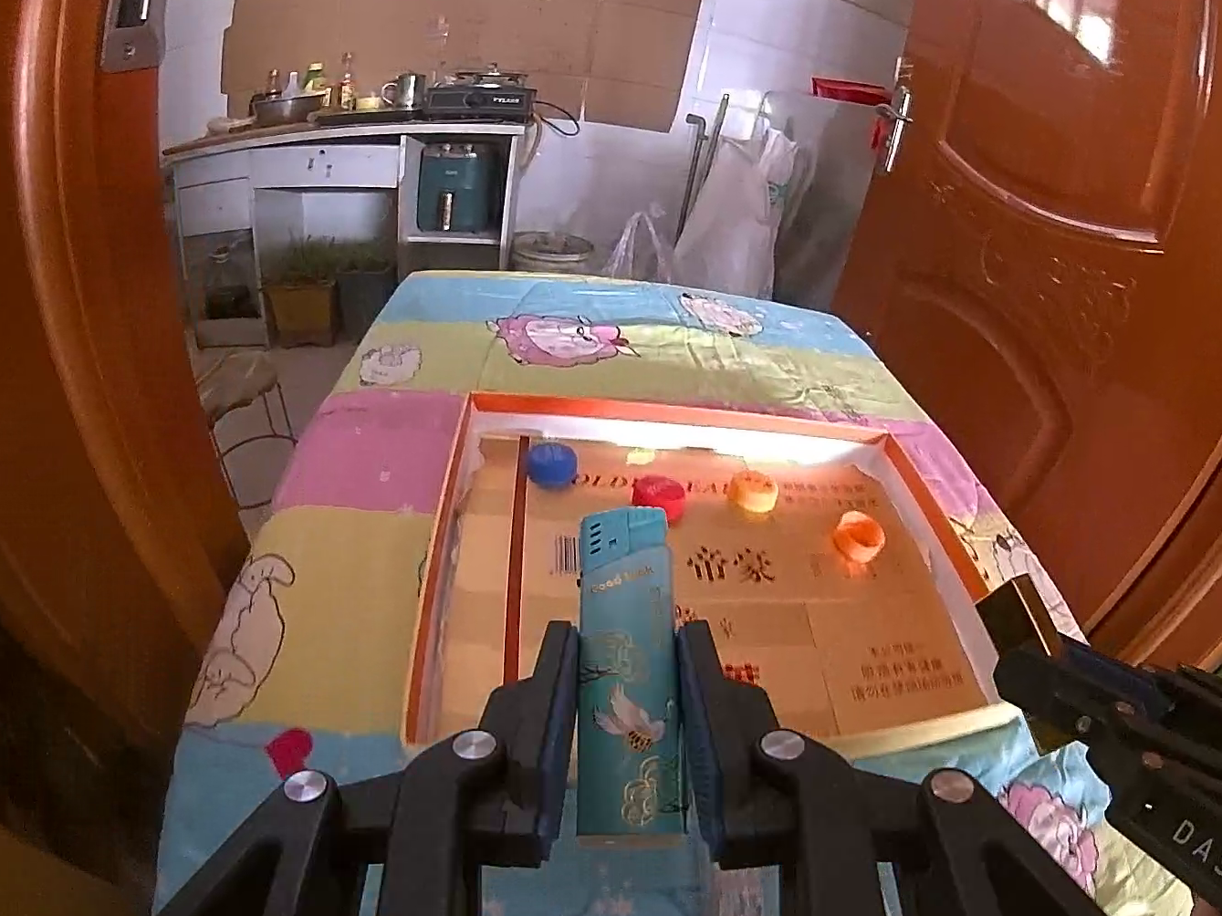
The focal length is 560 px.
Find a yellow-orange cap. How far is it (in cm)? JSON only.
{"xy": [752, 491], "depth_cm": 33.1}
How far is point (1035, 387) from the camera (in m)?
0.596
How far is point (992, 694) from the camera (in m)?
0.251
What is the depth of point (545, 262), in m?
1.700
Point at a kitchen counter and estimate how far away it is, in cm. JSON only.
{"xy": [362, 130], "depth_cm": 117.9}
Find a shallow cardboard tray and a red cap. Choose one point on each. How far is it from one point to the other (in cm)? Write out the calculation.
Shallow cardboard tray: pixel (441, 567), depth ~ 25.0 cm
Red cap: pixel (661, 491), depth ~ 31.5 cm
Difference across the image ~ 11.2 cm
Depth difference = 31.5 - 25.0 = 6.5 cm
Straight-line distance = sqrt(difference across the image**2 + depth difference**2) = sqrt(11.2**2 + 6.5**2) = 12.9 cm
